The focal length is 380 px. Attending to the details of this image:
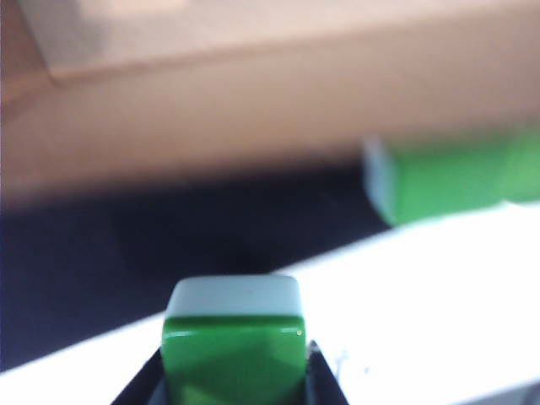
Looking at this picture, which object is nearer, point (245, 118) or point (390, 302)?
point (245, 118)

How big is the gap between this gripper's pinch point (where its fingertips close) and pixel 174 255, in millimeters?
45

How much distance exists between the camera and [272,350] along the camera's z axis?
8.4 centimetres

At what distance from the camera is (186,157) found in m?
0.11

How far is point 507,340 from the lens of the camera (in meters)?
0.17

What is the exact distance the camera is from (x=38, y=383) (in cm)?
15.8

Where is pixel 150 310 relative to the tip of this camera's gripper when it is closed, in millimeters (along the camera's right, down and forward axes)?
(-37, 1, 44)

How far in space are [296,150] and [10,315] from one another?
0.381ft

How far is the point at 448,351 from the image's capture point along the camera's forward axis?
17.1 cm

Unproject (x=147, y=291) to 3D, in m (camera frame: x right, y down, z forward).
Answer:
(-0.045, 0.031, 0.134)

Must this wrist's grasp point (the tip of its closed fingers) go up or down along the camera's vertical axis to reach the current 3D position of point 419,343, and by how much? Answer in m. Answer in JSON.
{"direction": "down", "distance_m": 0.022}

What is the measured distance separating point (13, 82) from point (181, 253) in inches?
2.58

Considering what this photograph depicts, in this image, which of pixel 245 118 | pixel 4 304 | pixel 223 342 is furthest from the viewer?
pixel 4 304

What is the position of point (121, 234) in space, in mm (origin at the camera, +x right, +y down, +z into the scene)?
(-49, 10, 120)

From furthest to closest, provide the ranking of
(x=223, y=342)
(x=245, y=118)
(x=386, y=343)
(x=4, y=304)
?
1. (x=386, y=343)
2. (x=4, y=304)
3. (x=245, y=118)
4. (x=223, y=342)

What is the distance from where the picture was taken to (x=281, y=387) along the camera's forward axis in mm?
86

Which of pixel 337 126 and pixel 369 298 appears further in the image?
pixel 369 298

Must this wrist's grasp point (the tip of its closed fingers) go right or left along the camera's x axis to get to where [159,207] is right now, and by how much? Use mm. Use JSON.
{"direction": "left", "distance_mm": 26}

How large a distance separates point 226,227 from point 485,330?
0.403 feet

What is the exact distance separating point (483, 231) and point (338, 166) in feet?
0.20

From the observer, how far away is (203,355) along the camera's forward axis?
84 mm

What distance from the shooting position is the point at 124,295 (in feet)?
0.44

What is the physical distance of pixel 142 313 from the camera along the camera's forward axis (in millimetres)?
140

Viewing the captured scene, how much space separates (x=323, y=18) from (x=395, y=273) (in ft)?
0.30

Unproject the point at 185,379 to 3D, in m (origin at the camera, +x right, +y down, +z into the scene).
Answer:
(-0.020, 0.038, 0.084)

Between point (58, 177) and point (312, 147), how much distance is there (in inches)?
2.85

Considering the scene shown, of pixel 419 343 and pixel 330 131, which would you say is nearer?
pixel 330 131
